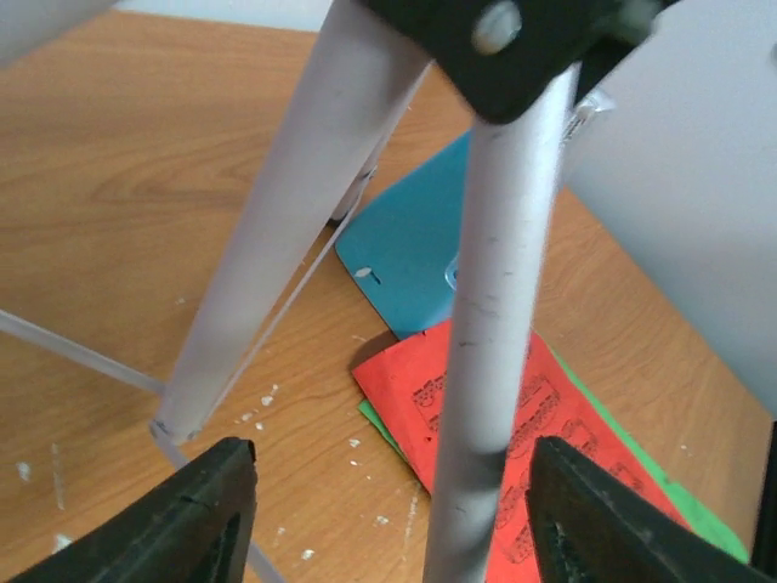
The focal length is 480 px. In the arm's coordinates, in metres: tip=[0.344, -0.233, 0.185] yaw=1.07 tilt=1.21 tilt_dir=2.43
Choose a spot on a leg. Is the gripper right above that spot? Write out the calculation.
Leg: at (516, 157)
Spot straight below the gripper: (391, 466)
Offset right in the picture ~ -0.013 m (measured in the arm's xy plane; from this camera angle, the point appears right of the landing spot)
Offset up in the picture ~ 0.021 m
Picture right, in the arm's axes = (cos(yaw), sin(yaw)) = (cos(1.07), sin(1.07)) = (0.480, 0.877)
Picture up, in the arm's axes = (-sin(yaw), cos(yaw)) = (-0.877, 0.480)
Move = offset right * picture right + offset up * picture up = -0.013 * (0.480, 0.877) + 0.021 * (-0.877, 0.480) = (-0.025, -0.001) m
Goal = tip + move = (0.344, -0.233) + (-0.025, -0.001) = (0.319, -0.234) m
Distance to move = sqrt((-0.025)**2 + (-0.001)**2) = 0.025 m
Lined up (within 0.02 m)? 0.025 >= 0.02, so no
